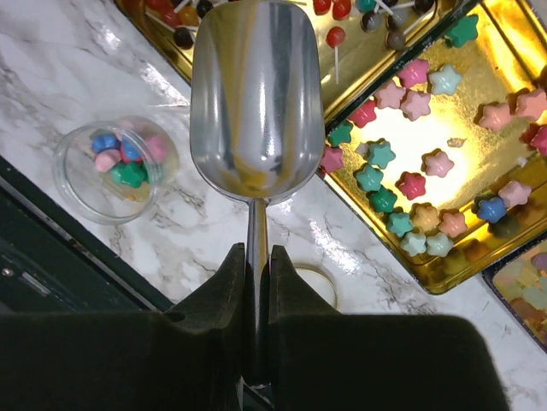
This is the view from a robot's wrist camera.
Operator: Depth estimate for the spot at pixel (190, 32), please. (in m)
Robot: 0.264 meters.
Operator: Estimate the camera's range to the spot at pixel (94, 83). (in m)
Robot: 0.296 meters.
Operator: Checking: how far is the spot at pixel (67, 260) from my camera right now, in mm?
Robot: 371 millimeters.
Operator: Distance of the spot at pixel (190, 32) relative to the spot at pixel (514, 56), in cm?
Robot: 25.4 centimeters.
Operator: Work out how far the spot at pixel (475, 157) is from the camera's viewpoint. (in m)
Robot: 0.288 meters.
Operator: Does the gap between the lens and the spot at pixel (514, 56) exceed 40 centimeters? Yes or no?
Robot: No.
